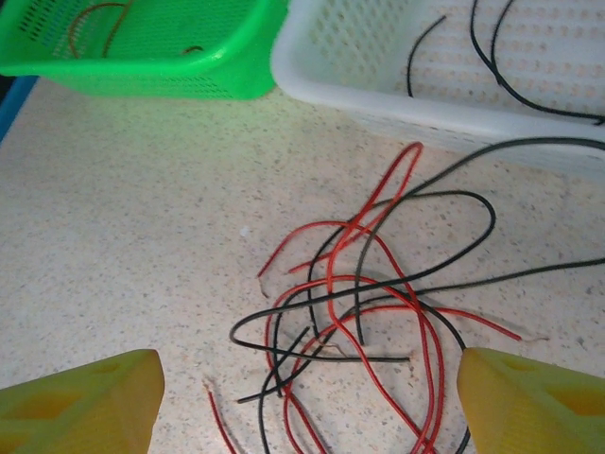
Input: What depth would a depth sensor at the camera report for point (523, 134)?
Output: The camera sees point (523, 134) at a depth of 16.5 cm.
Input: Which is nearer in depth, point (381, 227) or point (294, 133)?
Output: Comparing point (381, 227) and point (294, 133), the smaller distance from the camera belongs to point (381, 227).
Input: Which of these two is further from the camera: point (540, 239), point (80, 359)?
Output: Between point (80, 359) and point (540, 239), the one that lies farther from the camera is point (80, 359).
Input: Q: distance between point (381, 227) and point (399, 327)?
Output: The 3D distance between point (381, 227) and point (399, 327) comes to 7.5 cm.
